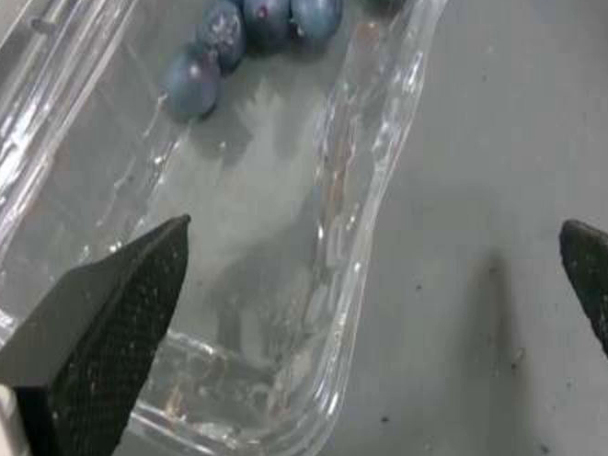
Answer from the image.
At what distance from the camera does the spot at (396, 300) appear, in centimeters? 14.9 centimeters.
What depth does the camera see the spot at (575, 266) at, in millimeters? 112 millimeters.
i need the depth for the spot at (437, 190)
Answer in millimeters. 160 millimeters.
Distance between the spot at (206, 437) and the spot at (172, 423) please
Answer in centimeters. 1.2 centimeters.
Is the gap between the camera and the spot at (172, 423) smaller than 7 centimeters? Nope.
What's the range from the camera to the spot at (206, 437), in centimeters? 13.8 centimeters.
